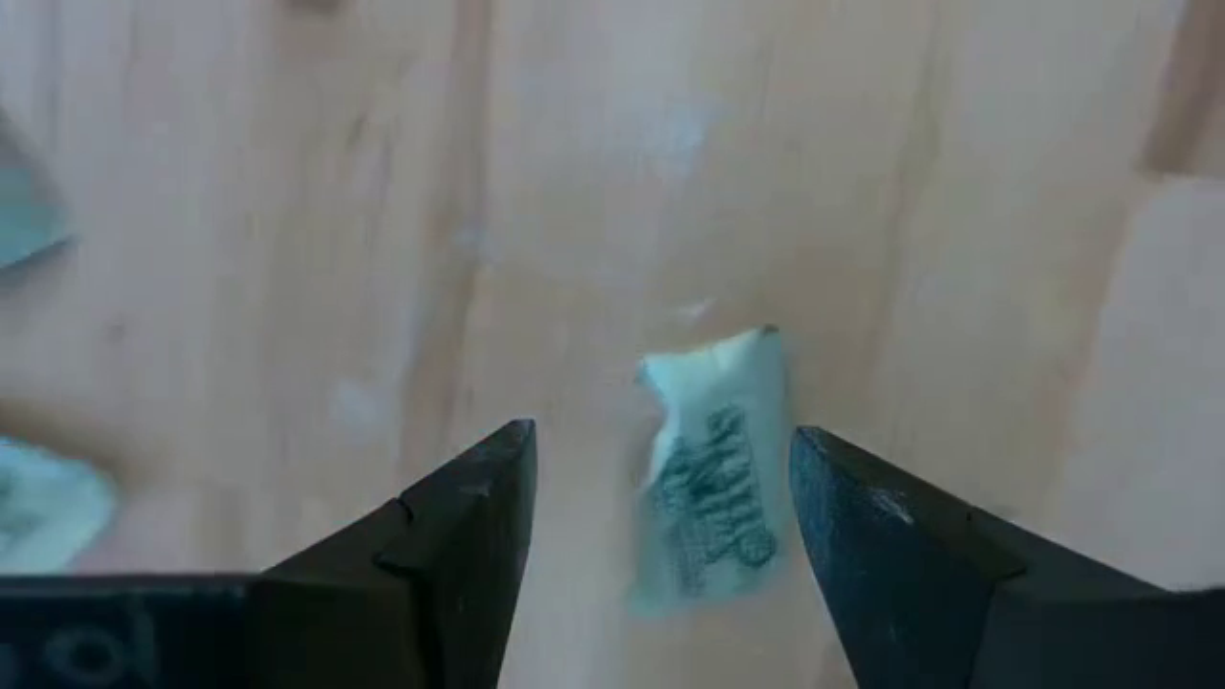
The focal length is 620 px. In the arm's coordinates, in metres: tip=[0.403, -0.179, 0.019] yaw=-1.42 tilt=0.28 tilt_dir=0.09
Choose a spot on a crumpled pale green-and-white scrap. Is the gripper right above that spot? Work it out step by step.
Crumpled pale green-and-white scrap: at (712, 492)
Going straight down, the gripper lands at: (667, 443)
Error right in the picture ≈ 0.009 m
Error up in the picture ≈ -0.009 m
Picture right, in the arm's axes = (cos(yaw), sin(yaw)) = (cos(-1.42), sin(-1.42)) = (0.150, -0.989)
Picture up, in the arm's axes = (-sin(yaw), cos(yaw)) = (0.989, 0.150)
Move = error right × picture right + error up × picture up = 0.009 × (0.150, -0.989) + (-0.009) × (0.989, 0.150) = (-0.008, -0.010) m
New position = tip + move = (0.403, -0.179) + (-0.008, -0.010) = (0.395, -0.189) m
Distance to move = √((-0.008)² + (-0.010)²) = 0.013 m
Lined up (within 0.02 m)? 0.013 < 0.02, so yes
